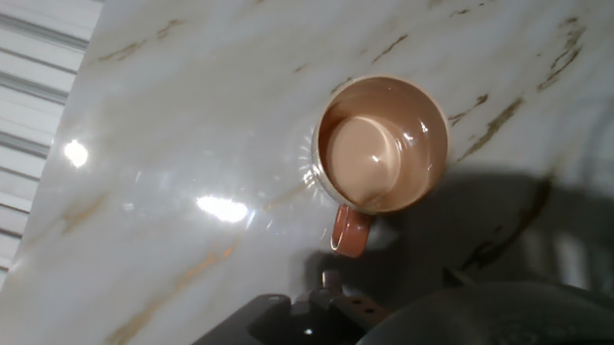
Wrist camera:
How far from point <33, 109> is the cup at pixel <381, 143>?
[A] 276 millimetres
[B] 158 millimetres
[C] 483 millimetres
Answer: A
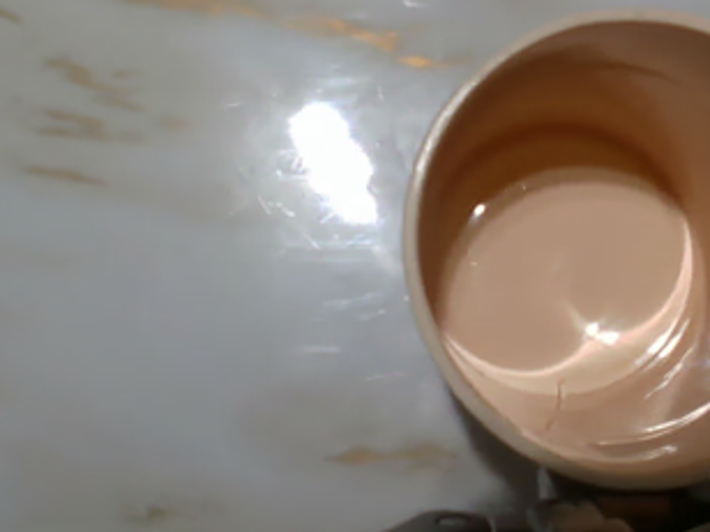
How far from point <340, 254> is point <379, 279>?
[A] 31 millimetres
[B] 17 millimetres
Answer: B
